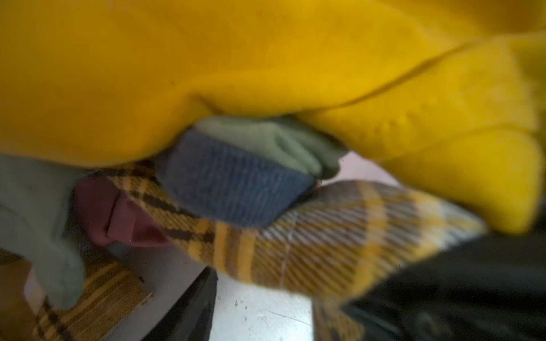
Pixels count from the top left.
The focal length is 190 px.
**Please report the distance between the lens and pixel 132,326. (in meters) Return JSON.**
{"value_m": 0.137}

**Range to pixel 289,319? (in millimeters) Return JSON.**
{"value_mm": 175}

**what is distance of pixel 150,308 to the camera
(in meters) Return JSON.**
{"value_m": 0.145}

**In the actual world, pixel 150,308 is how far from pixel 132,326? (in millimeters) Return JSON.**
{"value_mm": 13}

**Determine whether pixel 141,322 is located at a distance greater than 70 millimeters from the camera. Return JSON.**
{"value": true}

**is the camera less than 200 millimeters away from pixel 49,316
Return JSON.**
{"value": true}

